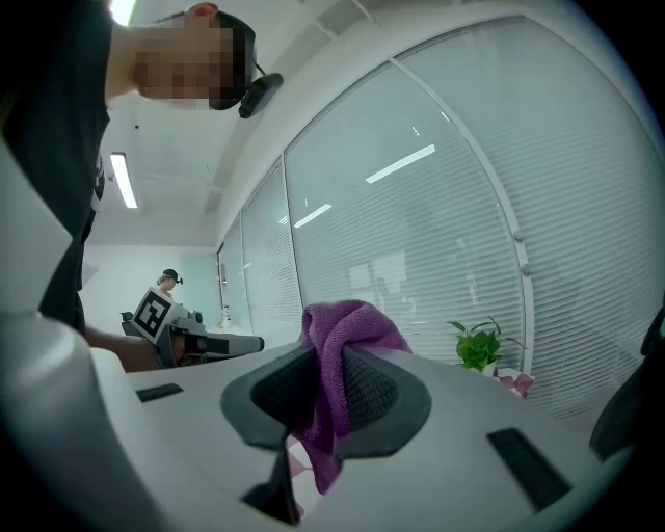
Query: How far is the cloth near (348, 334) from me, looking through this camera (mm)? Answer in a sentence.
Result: Seen from the camera, the cloth near (348, 334) lies at a depth of 97mm.
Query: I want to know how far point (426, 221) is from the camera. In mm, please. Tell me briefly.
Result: From the viewpoint of this photo, point (426, 221) is 538mm away.
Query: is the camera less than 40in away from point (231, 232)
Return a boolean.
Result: False
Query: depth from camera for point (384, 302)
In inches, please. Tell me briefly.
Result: The z-distance from the camera to point (384, 302) is 26in.
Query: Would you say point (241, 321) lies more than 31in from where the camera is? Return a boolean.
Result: True
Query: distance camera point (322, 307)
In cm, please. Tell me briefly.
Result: Point (322, 307) appears at a camera distance of 11cm.
